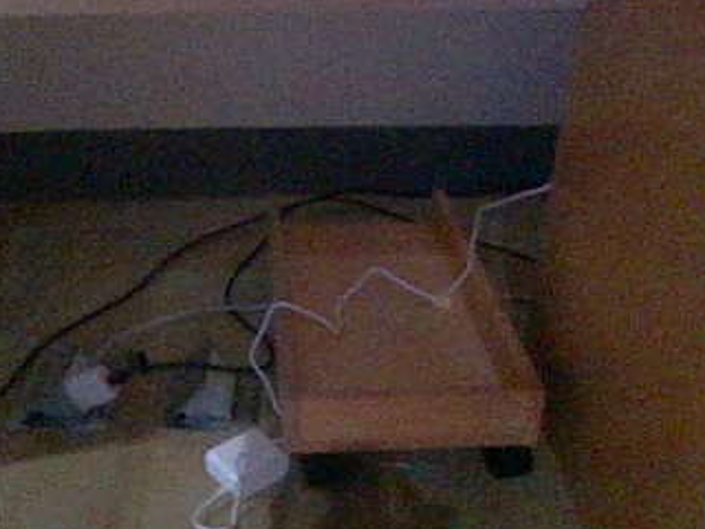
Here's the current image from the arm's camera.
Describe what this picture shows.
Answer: A dim, grainy view of a floor near a wall, with a low wooden tray-like stand, white and black cables, and a white adapter.
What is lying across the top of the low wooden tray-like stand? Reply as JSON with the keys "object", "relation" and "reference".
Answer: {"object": "white cable", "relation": "on", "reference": "low wooden stand"}
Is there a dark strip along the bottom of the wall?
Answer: Yes, a dark strip runs along the bottom of the wall.
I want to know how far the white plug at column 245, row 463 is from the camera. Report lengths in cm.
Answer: The depth is 85.2 centimeters.
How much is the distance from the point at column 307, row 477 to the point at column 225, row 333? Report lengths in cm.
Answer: Straight line: 27.2 centimeters.
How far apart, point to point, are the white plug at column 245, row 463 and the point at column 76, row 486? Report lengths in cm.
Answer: Roughly 16.9 centimeters.
